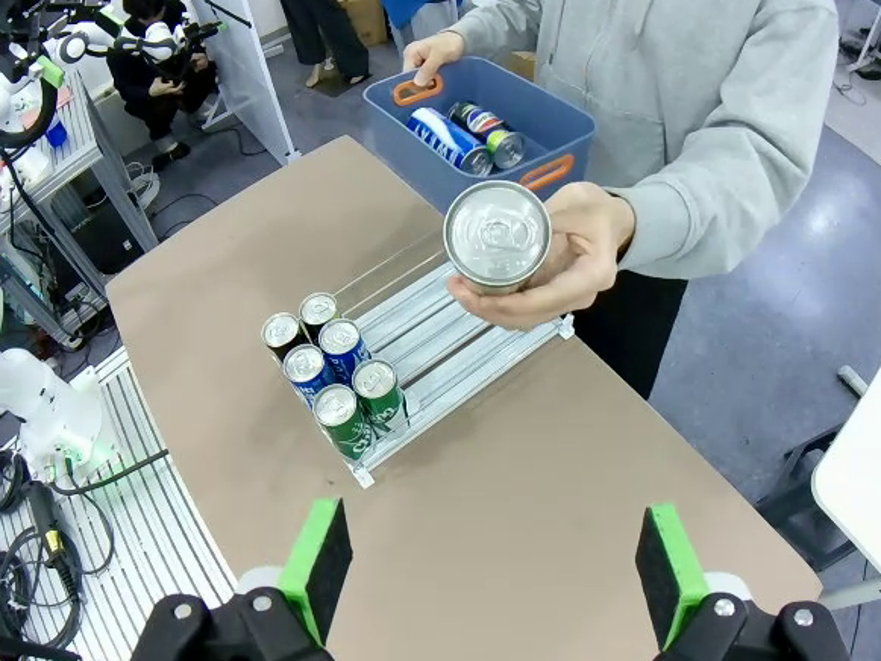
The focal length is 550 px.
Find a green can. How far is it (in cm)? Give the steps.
Location: (338, 414)
Endpoints: (326, 433), (361, 412)
Size in pixels = sqrt((361 - 326)^2 + (433 - 412)^2) = 41 px
Real size ≈ 4.8 cm
Depth = focal length * real size / size in pixels = 550 * 4.8 / 41 = 64.4 cm
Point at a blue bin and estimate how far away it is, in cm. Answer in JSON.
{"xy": [557, 123], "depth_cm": 66.7}
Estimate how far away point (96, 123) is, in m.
1.61
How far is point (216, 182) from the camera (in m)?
2.26
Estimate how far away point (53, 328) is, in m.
1.65
